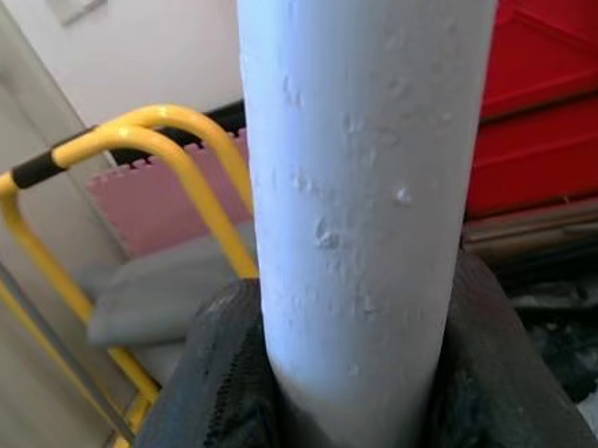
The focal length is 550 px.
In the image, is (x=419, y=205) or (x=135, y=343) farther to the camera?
(x=135, y=343)

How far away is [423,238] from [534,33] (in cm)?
95.5

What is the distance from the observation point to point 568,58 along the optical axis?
0.897 metres

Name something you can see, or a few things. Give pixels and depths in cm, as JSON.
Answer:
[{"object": "broom handle", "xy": [357, 145], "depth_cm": 6.3}]

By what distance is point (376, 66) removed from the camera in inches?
2.35

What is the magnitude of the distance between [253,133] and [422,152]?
20mm

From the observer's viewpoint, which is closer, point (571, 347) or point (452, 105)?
point (452, 105)

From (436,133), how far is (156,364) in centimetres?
120.7

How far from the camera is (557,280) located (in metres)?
0.832

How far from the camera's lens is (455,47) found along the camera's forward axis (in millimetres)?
60

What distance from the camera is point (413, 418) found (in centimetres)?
7.0

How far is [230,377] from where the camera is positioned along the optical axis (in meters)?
0.070

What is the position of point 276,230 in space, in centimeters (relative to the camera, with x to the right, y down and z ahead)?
(-0.3, 0.1, 6.2)

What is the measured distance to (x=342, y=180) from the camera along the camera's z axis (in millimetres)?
63

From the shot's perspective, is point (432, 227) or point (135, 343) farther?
point (135, 343)

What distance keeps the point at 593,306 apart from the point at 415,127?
2.744 feet

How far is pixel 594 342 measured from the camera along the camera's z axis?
2.561 ft

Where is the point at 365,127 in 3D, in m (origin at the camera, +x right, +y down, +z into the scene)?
(0.007, -0.011, 0.063)
